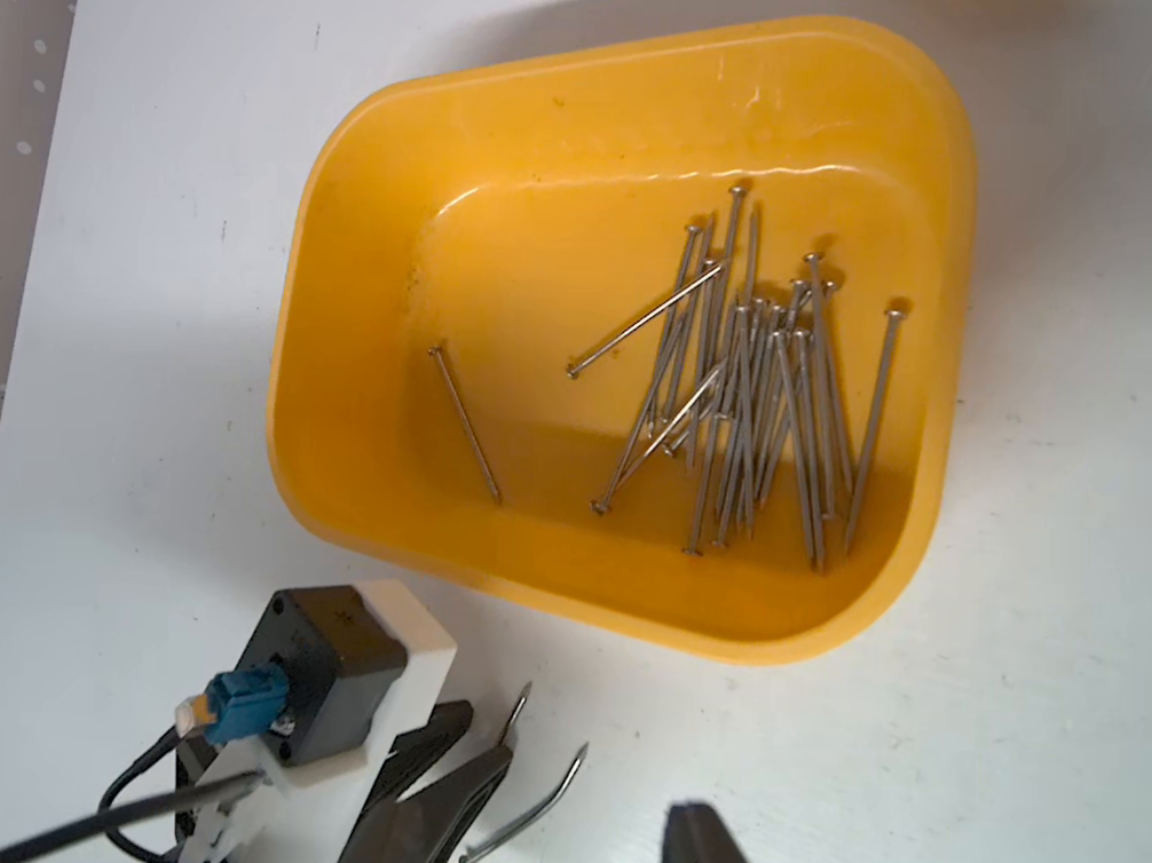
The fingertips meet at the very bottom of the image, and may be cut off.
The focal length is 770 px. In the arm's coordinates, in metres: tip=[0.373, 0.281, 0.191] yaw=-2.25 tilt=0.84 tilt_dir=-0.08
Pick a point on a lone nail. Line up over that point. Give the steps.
Lone nail: pixel (467, 426)
Where the gripper would land: (839, 677)
Gap right in the picture ≈ -0.144 m
Gap up in the picture ≈ 0.086 m
Picture right, in the arm's axes = (cos(yaw), sin(yaw)) = (cos(-2.25), sin(-2.25)) = (-0.628, -0.778)
Picture up, in the arm's axes = (-sin(yaw), cos(yaw)) = (0.778, -0.628)
Move = gap right × picture right + gap up × picture up = -0.144 × (-0.628, -0.778) + 0.086 × (0.778, -0.628) = (0.157, 0.058) m
New position = tip + move = (0.373, 0.281) + (0.157, 0.058) = (0.530, 0.339) m
Length of the move = √(0.157² + 0.058²) = 0.167 m
Already lined up (within 0.02 m)? 0.167 ≥ 0.02, so no
